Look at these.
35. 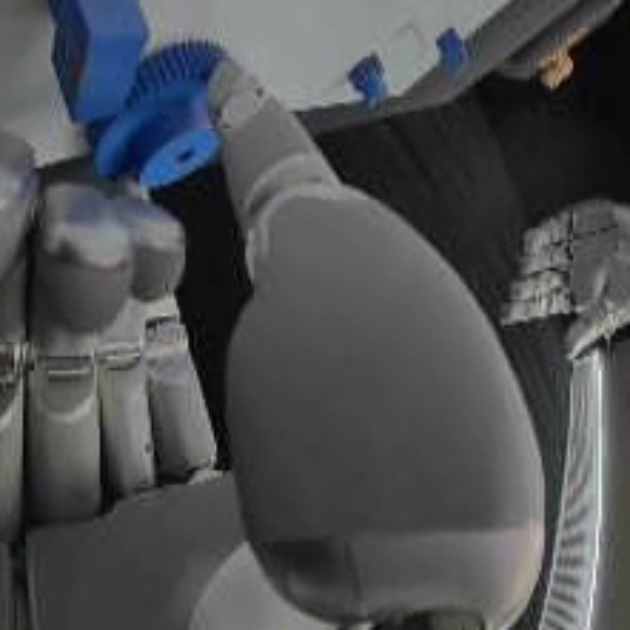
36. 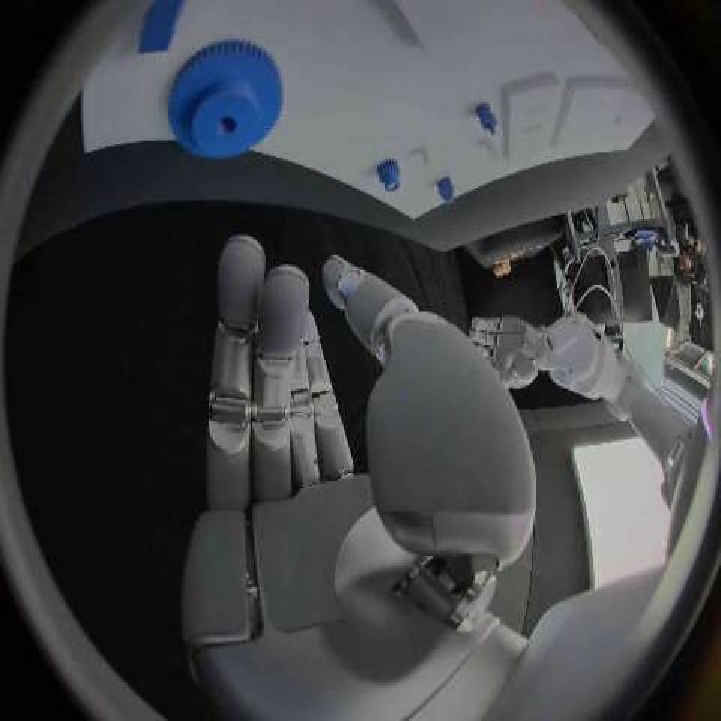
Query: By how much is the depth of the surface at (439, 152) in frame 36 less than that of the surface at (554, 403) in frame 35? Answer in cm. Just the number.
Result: 199.5
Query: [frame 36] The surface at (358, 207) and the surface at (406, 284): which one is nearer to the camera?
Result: surface at (358, 207)
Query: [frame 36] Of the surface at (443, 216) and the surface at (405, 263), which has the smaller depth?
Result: surface at (443, 216)
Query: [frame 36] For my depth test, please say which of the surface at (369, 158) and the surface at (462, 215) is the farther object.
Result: surface at (462, 215)
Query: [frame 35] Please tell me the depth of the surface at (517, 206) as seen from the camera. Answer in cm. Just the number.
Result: 236.0
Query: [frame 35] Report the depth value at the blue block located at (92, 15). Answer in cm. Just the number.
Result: 4.7
